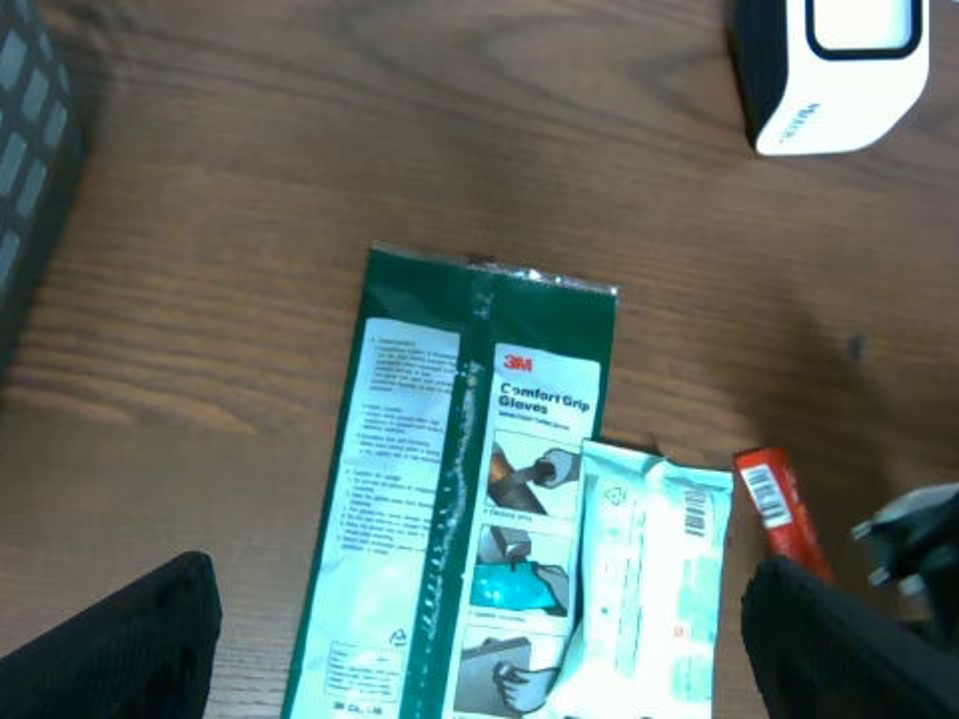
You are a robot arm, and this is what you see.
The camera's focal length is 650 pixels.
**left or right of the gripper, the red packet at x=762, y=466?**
right

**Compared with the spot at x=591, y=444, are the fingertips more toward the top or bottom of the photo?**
bottom

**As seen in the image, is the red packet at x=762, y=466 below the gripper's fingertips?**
no

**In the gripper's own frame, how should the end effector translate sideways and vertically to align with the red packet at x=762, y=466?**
right 15.8 cm; down 13.8 cm

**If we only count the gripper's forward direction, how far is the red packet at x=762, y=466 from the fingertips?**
22.5 cm

